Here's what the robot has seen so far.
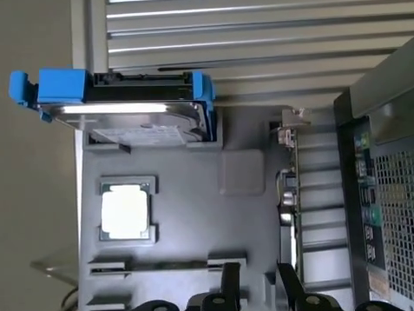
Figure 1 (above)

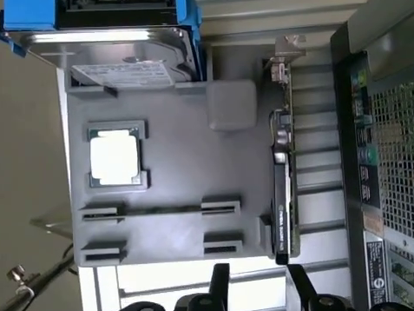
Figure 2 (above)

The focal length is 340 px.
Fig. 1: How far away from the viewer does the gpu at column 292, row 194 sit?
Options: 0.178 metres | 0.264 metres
0.264 metres
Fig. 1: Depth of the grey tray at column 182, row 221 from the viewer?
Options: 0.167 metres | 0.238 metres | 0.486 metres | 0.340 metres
0.340 metres
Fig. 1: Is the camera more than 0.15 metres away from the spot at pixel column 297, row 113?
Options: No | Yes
Yes
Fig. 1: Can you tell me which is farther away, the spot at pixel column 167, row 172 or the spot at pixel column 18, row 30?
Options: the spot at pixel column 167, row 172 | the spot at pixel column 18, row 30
the spot at pixel column 18, row 30
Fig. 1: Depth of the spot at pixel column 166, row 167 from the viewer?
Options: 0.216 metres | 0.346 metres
0.346 metres
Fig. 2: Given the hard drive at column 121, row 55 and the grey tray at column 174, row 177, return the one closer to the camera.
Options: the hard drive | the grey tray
the hard drive
